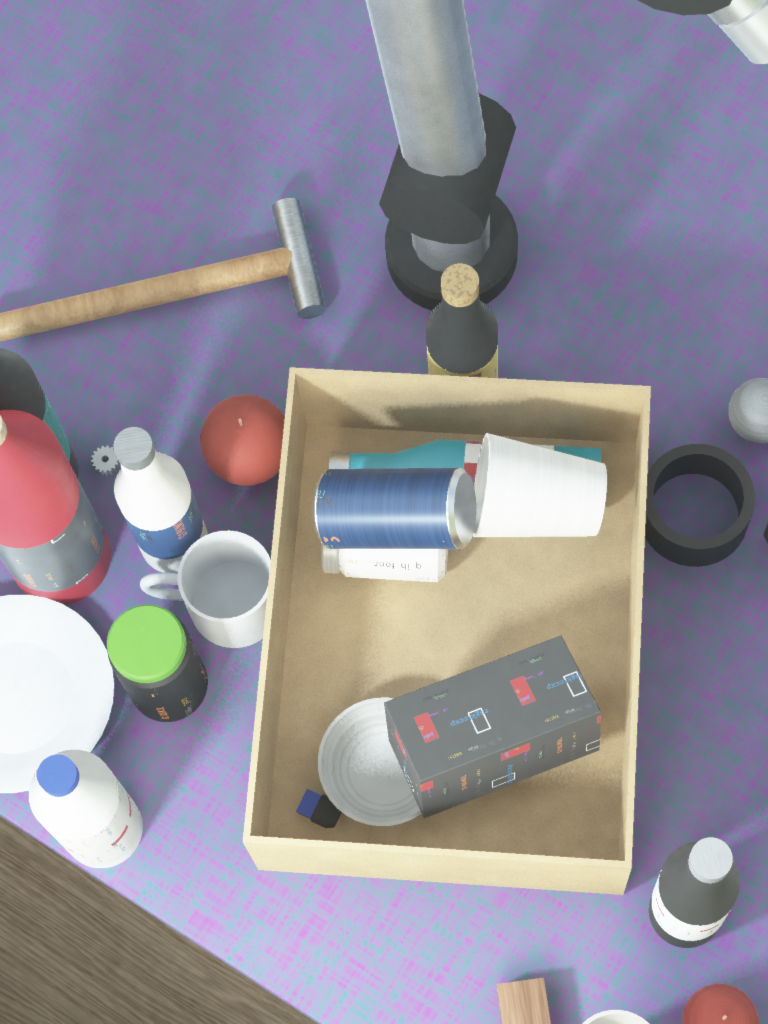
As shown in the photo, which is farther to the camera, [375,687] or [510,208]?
[510,208]

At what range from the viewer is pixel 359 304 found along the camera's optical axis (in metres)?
1.985

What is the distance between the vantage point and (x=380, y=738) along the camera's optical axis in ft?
6.047

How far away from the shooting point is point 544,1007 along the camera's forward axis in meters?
1.744

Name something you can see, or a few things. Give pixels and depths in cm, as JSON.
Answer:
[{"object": "can", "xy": [394, 508], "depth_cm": 176.6}]

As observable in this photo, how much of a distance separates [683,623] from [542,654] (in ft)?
0.538

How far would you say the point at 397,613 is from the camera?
1883 millimetres

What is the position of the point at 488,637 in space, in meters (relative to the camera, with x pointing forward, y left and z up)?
(1.872, -0.089, -0.107)

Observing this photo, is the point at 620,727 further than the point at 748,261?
No

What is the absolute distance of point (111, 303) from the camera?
77.63 inches

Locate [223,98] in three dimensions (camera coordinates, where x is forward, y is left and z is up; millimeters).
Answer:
(2063, 150, 388)

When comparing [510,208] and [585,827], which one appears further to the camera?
[510,208]

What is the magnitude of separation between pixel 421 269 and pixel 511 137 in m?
0.168

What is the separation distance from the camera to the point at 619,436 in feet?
6.275

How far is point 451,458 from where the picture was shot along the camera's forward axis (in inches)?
73.39

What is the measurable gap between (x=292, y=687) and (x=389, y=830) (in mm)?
148

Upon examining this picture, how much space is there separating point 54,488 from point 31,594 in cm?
22.1

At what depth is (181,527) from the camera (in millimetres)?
1817
